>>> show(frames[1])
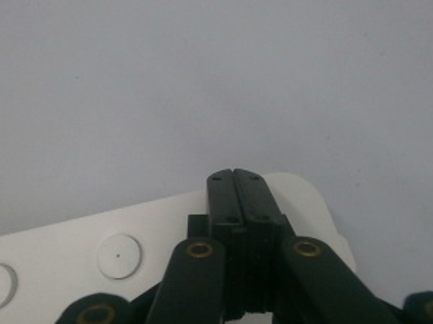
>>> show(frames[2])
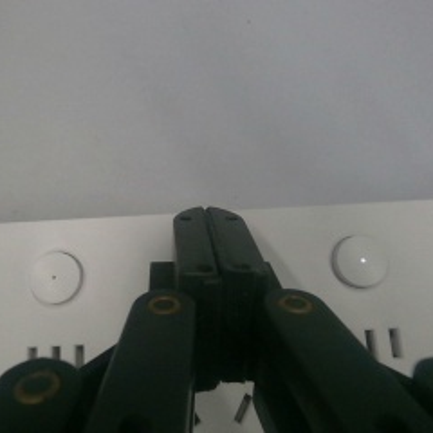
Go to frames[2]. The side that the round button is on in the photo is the right.
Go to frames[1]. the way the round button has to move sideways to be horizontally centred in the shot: right.
